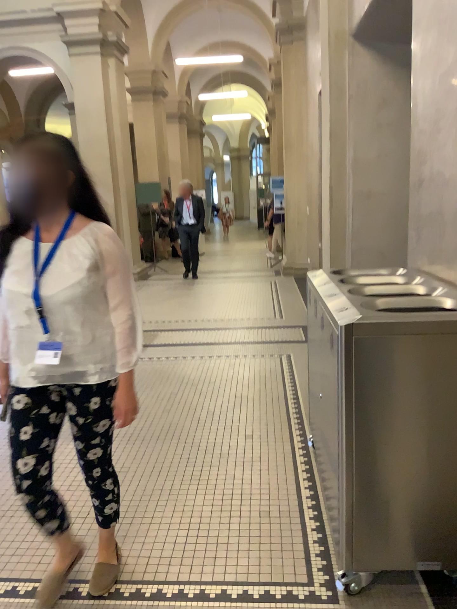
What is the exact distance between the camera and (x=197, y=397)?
3719 mm

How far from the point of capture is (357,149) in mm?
4531

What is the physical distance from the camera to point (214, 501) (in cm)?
240

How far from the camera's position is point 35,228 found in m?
1.73

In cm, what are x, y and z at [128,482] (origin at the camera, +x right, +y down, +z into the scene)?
(-50, 94, 258)

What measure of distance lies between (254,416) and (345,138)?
8.91ft

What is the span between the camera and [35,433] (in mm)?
1735

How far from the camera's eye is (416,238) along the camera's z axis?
2680 mm

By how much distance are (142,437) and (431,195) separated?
2117mm

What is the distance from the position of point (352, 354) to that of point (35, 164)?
45.7 inches

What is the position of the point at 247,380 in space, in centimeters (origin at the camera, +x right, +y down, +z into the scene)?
(16, 65, 398)

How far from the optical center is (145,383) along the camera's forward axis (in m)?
4.09

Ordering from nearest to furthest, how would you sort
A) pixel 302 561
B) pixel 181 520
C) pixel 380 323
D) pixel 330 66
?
pixel 380 323 < pixel 302 561 < pixel 181 520 < pixel 330 66

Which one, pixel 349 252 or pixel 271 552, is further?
pixel 349 252

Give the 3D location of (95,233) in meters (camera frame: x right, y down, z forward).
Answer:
(-0.44, -0.22, 1.68)

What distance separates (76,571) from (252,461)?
1079 mm

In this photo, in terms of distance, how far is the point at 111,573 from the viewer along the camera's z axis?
1.91 meters

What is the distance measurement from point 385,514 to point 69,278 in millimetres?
1326

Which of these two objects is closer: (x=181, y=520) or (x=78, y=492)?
(x=78, y=492)

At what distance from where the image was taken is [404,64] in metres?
4.21

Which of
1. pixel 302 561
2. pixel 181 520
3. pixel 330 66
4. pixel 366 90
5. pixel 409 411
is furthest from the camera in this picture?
pixel 330 66

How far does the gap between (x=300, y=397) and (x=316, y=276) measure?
1158 millimetres

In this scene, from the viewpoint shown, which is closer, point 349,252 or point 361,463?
point 361,463
